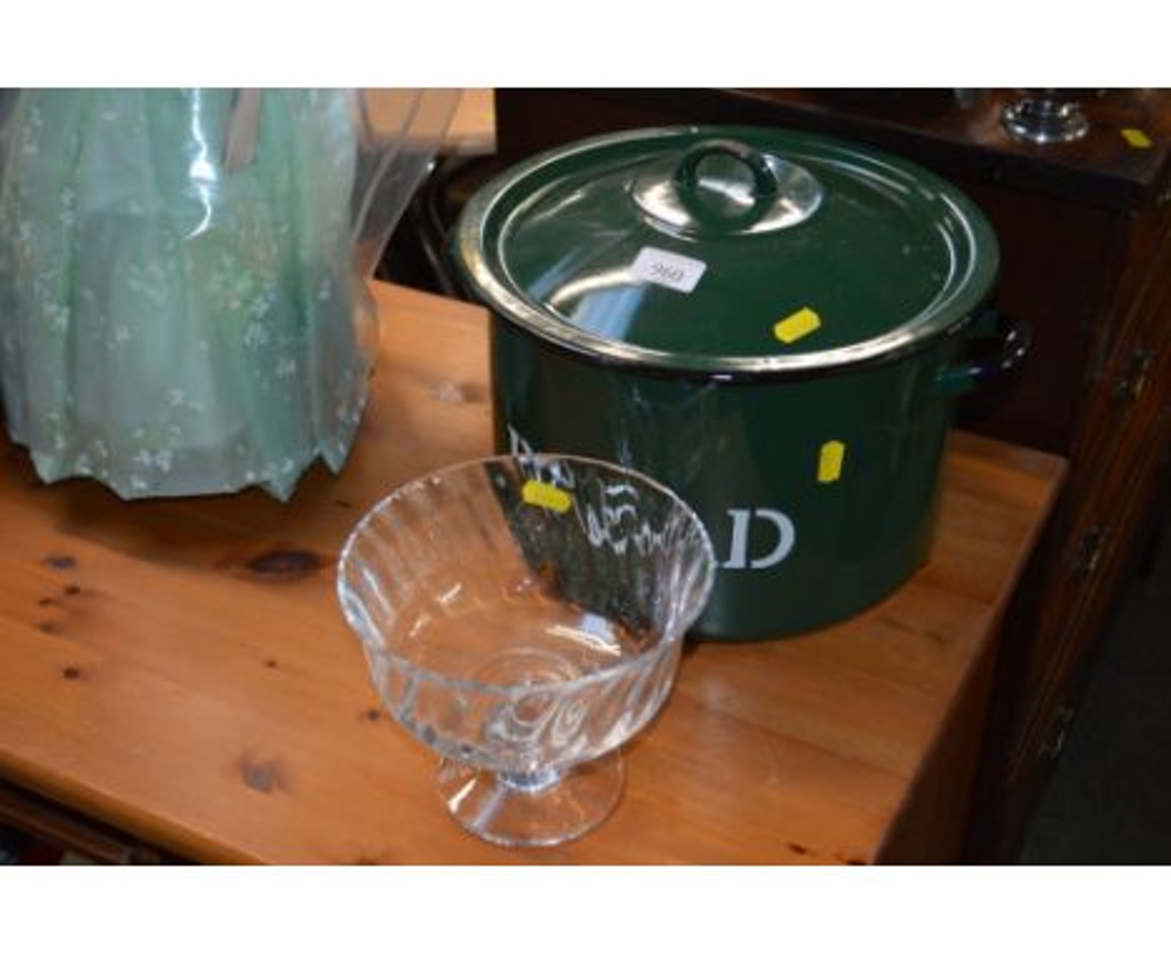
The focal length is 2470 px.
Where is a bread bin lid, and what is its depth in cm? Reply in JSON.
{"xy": [729, 249], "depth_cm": 133.2}
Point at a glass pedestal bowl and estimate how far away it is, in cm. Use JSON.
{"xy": [524, 631], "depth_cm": 139.4}
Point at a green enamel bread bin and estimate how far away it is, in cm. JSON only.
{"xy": [746, 344], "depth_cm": 128.4}
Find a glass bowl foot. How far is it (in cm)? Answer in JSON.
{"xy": [531, 799], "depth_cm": 130.1}
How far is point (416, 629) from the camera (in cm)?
138.1
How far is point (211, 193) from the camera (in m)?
1.337
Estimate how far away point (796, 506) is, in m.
1.316
